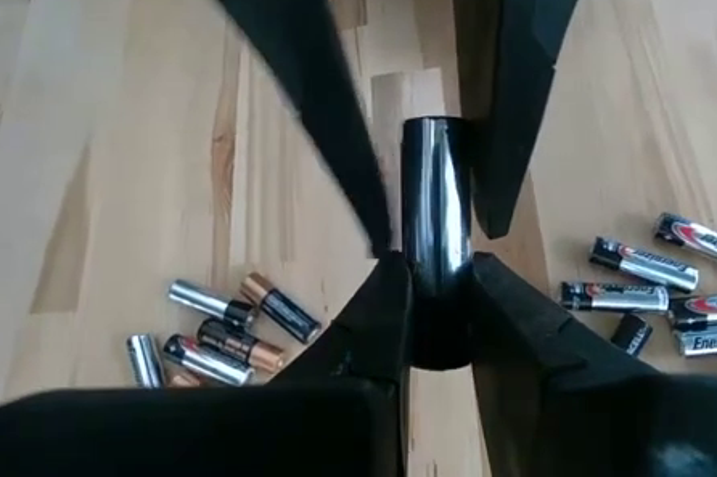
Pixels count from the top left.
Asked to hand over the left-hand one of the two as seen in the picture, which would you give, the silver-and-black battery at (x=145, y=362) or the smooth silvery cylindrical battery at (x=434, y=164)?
The silver-and-black battery.
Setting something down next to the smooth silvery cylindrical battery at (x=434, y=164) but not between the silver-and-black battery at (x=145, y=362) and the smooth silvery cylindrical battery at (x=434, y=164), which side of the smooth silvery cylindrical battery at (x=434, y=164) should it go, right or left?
Right.
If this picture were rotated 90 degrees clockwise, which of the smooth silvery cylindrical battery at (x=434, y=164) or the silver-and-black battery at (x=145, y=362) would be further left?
The silver-and-black battery.
